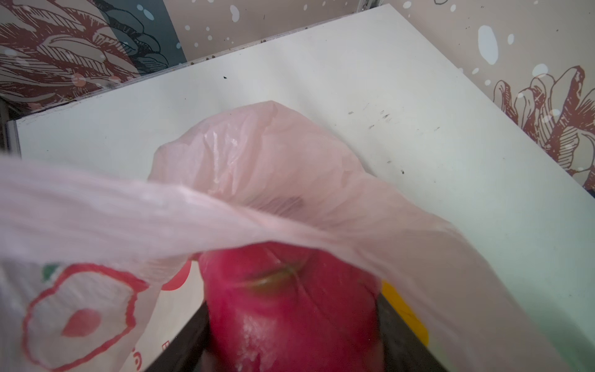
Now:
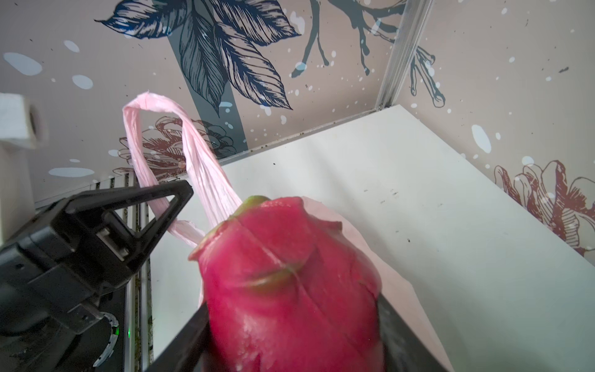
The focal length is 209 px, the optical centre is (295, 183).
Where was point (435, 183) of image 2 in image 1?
[431, 103]
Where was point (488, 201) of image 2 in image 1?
[487, 123]
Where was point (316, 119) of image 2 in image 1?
[283, 20]
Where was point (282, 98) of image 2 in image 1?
out of view
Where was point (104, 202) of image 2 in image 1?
moved
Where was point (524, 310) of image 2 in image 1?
[519, 239]
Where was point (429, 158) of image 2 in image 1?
[424, 72]
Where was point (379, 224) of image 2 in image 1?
[368, 154]
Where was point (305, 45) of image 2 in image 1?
out of view
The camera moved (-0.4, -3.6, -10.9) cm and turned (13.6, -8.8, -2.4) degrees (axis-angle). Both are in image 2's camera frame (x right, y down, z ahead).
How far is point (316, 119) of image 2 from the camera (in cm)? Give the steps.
Same point in image 1: (283, 20)
Lens distortion: small, but non-square pixels can throw off triangulation
Depth by eye ≈ 62.7 cm
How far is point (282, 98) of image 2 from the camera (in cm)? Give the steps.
Same point in image 1: out of view, so can't triangulate
Depth by eye ≈ 52.9 cm
